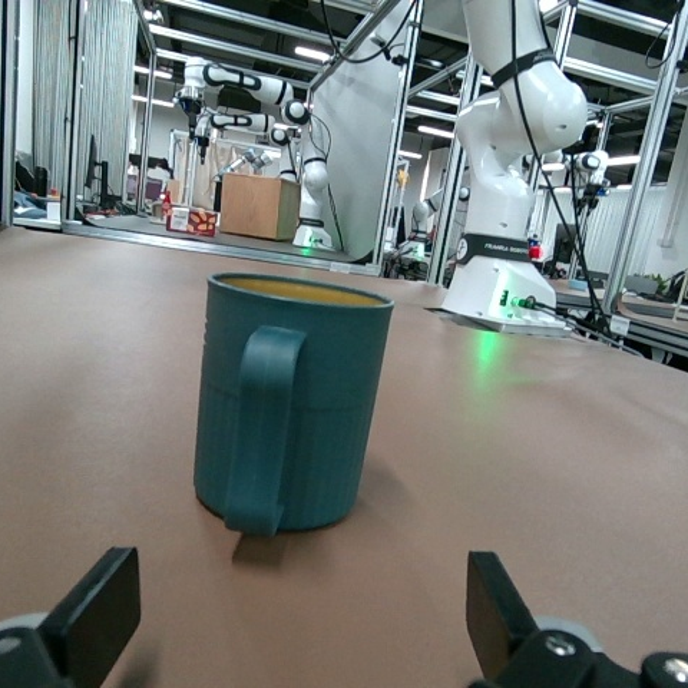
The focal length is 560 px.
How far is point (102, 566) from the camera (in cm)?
13.6
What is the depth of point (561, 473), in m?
0.332
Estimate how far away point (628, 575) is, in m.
0.229
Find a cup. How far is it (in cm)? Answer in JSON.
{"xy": [294, 409], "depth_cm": 22.0}
